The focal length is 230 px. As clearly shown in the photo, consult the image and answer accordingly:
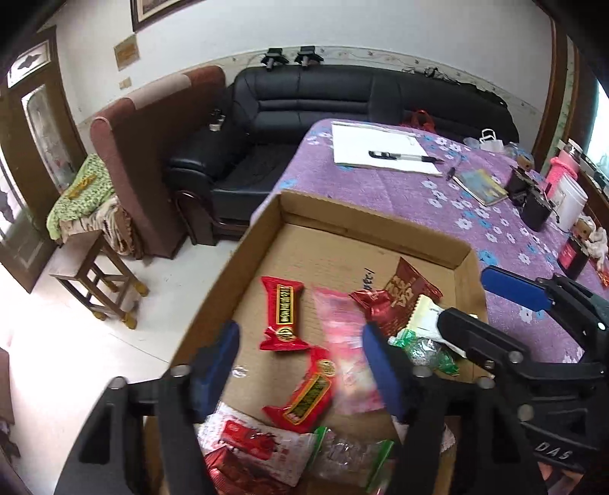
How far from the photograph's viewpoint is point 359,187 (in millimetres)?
298

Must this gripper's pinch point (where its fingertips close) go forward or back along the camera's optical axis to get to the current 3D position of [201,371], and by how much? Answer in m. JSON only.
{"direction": "back", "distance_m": 0.057}

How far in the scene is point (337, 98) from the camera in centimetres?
101.8

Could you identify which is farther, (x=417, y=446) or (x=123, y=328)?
(x=123, y=328)

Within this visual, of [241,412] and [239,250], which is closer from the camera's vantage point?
[241,412]

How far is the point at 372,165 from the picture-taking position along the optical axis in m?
0.34

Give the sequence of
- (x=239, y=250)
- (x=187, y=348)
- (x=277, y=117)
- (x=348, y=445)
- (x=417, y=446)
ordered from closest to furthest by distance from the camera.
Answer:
(x=417, y=446) < (x=348, y=445) < (x=187, y=348) < (x=239, y=250) < (x=277, y=117)

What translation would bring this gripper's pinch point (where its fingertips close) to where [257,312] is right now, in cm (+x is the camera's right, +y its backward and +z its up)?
(-3.4, -5.0, -0.5)

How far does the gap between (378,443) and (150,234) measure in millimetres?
1313

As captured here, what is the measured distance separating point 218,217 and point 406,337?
3.671 ft

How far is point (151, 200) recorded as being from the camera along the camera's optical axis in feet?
3.11

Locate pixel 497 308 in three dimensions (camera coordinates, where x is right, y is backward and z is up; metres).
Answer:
(0.206, -0.178, -0.048)

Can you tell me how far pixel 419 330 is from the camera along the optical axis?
152 mm

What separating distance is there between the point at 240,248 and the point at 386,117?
1.23 metres

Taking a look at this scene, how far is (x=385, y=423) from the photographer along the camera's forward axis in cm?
12.7

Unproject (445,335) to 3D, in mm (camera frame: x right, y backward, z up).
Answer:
(75, -100, -38)

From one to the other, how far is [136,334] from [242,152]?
112.4 centimetres

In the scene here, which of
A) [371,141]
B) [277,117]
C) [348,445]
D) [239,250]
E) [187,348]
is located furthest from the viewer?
[277,117]

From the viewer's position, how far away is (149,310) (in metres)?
1.04

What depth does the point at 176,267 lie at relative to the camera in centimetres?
122.0

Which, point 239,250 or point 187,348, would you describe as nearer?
point 187,348

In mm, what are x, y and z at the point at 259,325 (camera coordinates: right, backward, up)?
(-32, -174, -48)

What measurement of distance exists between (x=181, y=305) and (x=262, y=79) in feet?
4.33

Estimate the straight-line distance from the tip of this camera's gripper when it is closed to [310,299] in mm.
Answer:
59

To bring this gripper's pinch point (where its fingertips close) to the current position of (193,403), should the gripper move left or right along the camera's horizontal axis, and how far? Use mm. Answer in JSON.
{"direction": "left", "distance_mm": 36}

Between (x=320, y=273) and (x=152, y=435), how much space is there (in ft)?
0.60

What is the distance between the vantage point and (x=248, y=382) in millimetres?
147
